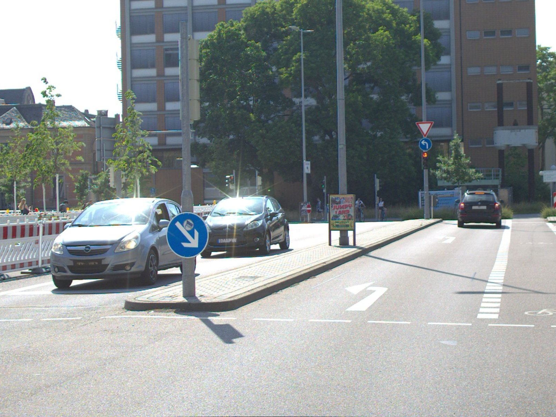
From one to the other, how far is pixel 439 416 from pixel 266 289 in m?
8.64

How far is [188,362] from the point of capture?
35.0ft

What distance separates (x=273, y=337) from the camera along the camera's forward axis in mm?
12473

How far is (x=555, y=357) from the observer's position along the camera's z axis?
11046mm

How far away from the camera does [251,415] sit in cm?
815

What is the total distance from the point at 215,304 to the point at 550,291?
578 centimetres

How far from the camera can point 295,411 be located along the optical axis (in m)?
8.33

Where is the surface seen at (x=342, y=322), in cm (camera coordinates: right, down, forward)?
(75, 131, 1380)

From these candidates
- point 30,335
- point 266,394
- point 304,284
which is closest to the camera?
point 266,394

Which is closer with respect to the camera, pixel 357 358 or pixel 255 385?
pixel 255 385

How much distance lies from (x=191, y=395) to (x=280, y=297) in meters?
7.57

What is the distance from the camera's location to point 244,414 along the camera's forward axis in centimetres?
821

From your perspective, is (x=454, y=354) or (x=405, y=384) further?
(x=454, y=354)

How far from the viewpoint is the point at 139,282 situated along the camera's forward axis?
2029 cm

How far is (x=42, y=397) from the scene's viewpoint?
29.2 ft

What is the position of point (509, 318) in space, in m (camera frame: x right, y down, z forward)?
(2.81, 1.32, 14.50)

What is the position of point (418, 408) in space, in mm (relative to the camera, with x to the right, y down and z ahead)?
(994, 1414, 8474)

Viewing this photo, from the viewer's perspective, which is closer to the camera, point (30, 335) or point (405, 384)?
point (405, 384)

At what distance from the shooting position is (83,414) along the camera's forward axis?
26.8ft

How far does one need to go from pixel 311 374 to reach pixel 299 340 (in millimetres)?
2126

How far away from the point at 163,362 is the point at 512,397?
3279 mm

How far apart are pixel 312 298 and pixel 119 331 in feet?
14.8

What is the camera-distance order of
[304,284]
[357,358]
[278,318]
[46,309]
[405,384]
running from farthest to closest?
[304,284] > [46,309] > [278,318] > [357,358] > [405,384]
